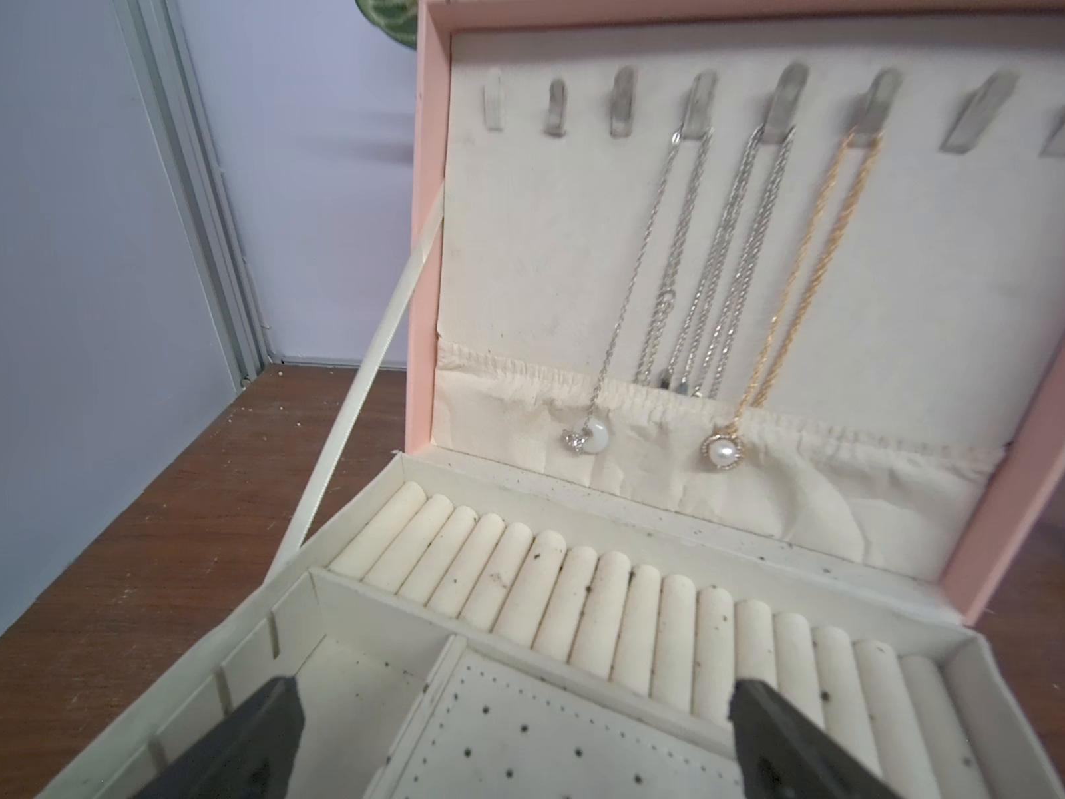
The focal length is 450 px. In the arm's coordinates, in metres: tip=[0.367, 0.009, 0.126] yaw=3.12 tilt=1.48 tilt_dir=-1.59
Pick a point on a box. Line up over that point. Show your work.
Box: pixel (812, 570)
Where the gripper would land: (505, 759)
Error right in the image ≈ 0.115 m
Error up in the image ≈ 0.063 m
Image right, in the arm's axes = (cos(yaw), sin(yaw)) = (cos(3.12), sin(3.12)) = (-1.000, 0.022)
Image up, in the arm's axes = (-sin(yaw), cos(yaw)) = (-0.022, -1.000)
Move = error right × image right + error up × image up = 0.115 × (-1.000, 0.022) + 0.063 × (-0.022, -1.000) = (-0.116, -0.060) m
New position = tip + move = (0.367, 0.009) + (-0.116, -0.060) = (0.251, -0.051) m
Length of the move = √((-0.116)² + (-0.060)²) = 0.131 m
Lined up before the move (within 0.02 m)? 0.131 ≥ 0.02, so no
